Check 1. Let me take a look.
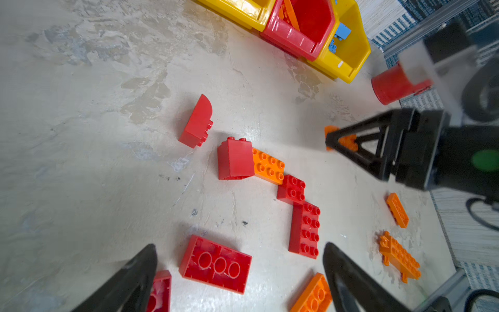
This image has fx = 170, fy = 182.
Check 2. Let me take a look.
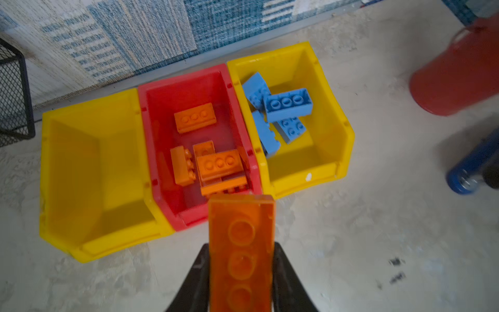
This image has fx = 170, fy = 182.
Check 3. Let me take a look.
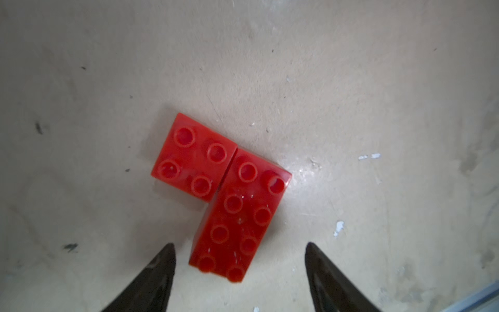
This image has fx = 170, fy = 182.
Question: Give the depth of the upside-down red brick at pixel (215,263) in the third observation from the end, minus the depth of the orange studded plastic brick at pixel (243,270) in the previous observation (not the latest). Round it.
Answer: 9 cm

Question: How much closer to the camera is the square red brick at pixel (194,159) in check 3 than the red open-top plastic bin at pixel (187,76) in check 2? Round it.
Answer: 15 cm

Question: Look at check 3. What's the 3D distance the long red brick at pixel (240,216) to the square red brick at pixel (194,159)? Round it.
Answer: 4 cm

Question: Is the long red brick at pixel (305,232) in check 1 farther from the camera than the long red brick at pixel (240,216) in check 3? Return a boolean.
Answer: true

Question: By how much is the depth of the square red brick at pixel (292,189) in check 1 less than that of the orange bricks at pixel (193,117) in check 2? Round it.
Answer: 5 cm

